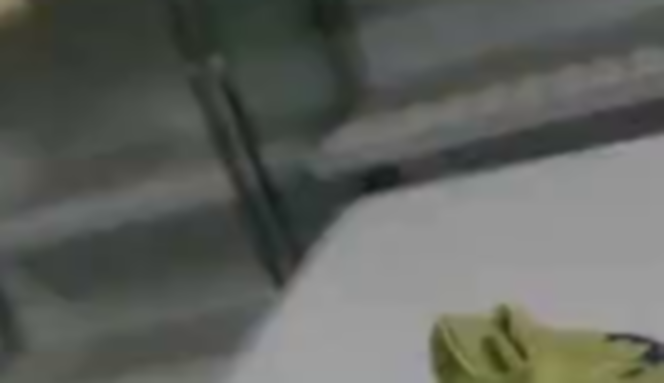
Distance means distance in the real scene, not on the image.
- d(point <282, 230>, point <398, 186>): 1.4 feet
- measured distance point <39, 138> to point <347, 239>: 4.3 feet
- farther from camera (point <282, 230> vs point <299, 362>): Point <282, 230>
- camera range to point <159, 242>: 5.9 feet
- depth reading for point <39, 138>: 5.9 feet
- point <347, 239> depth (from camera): 2.1 feet
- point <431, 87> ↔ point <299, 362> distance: 3.0 feet
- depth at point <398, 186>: 5.0 feet
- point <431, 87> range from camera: 4.3 feet
